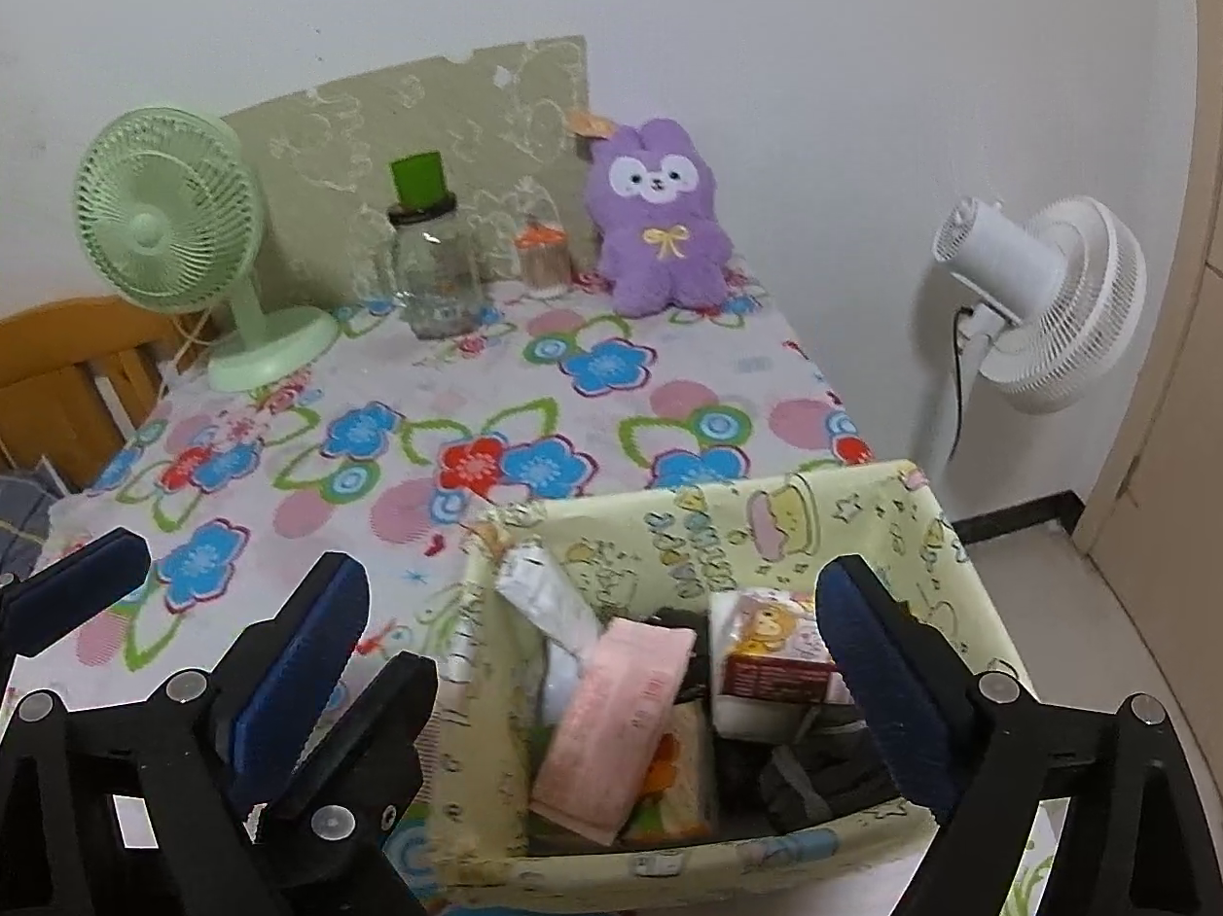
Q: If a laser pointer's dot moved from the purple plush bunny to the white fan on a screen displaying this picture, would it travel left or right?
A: right
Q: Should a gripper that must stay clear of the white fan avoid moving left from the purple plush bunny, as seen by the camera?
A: no
